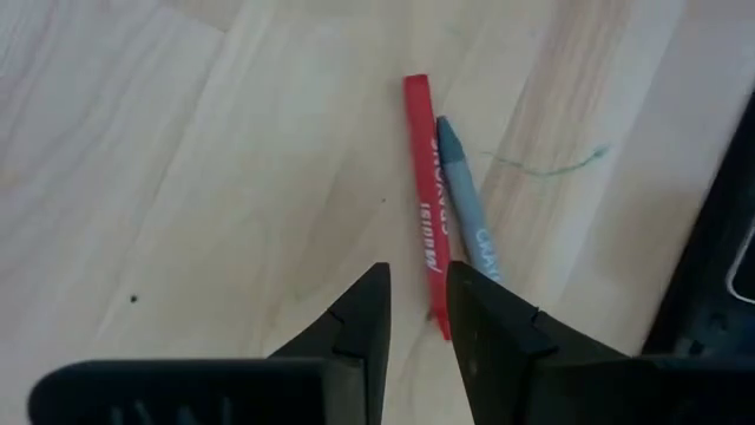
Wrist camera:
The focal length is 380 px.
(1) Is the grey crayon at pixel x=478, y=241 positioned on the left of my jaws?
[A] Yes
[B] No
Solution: [B] No
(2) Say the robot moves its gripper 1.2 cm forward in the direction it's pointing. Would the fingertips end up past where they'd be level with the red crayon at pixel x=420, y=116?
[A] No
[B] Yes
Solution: [A] No
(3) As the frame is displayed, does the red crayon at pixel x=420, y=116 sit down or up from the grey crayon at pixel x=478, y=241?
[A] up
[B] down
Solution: [A] up
